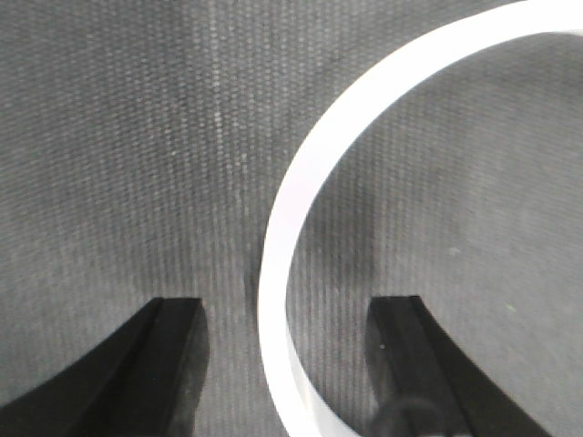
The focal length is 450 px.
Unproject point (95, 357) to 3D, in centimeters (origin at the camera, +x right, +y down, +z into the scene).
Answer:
(-3.3, 2.8, 8.0)

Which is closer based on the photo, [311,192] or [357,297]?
[311,192]

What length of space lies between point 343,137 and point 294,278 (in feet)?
0.159

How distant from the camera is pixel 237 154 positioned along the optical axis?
120 millimetres

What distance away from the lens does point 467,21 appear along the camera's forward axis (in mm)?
101

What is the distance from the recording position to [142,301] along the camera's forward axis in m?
0.130

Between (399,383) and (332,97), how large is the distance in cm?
7.0

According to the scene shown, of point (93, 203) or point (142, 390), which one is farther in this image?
point (93, 203)

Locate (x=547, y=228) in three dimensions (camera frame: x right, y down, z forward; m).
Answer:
(0.075, 0.008, 0.127)

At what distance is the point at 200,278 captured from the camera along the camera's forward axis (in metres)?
0.128

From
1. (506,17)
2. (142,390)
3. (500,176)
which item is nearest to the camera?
(142,390)

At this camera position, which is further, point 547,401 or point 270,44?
point 547,401

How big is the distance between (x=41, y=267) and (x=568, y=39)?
0.503 ft

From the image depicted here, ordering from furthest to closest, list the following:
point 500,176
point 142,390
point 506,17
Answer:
point 500,176 → point 506,17 → point 142,390

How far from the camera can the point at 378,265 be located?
13.1 centimetres

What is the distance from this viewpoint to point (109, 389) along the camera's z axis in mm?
74

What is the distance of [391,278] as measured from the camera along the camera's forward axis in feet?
0.434

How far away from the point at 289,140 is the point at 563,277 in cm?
8.9

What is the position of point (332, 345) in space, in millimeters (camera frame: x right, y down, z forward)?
(15, 45, 137)

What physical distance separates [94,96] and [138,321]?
59 mm

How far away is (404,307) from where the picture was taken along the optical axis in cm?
10.1

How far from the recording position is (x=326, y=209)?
12.7 cm

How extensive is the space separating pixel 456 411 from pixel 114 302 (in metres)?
0.096
